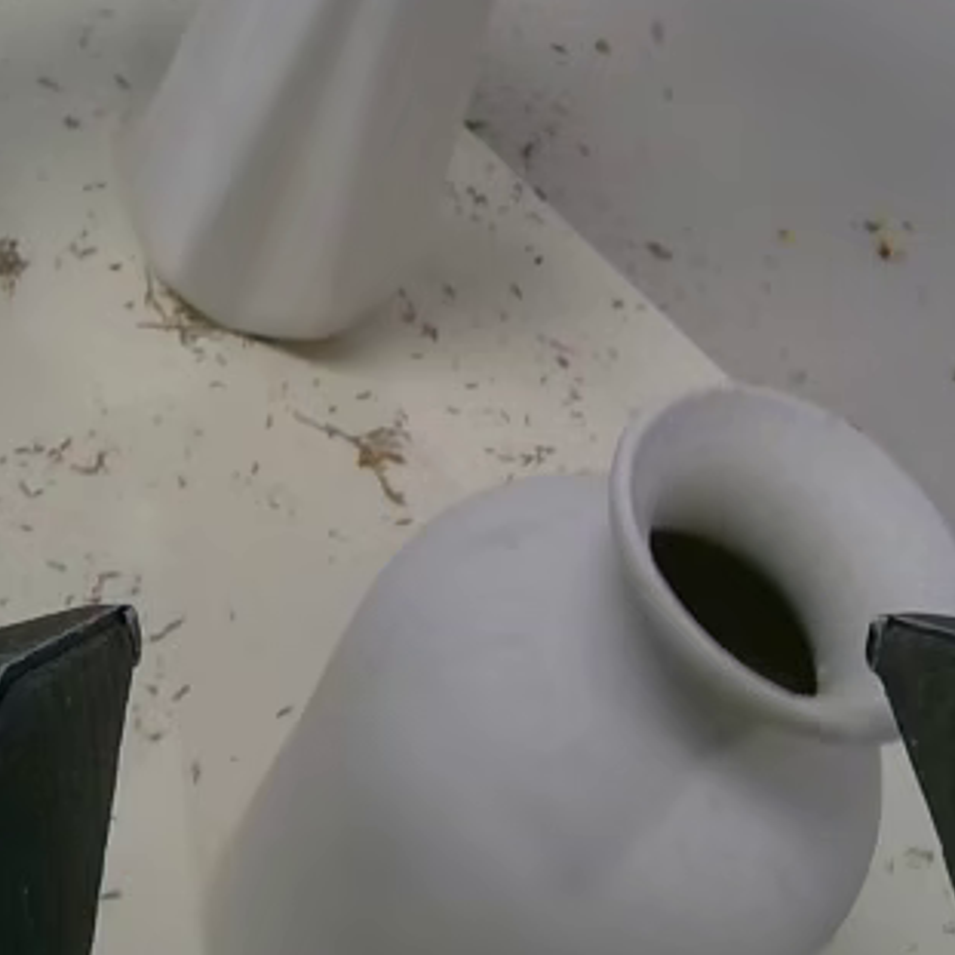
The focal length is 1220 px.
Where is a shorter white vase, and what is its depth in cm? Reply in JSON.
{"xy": [566, 809], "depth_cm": 13.1}
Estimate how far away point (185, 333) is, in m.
0.30
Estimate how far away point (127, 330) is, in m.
0.29
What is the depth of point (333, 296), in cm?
29.7
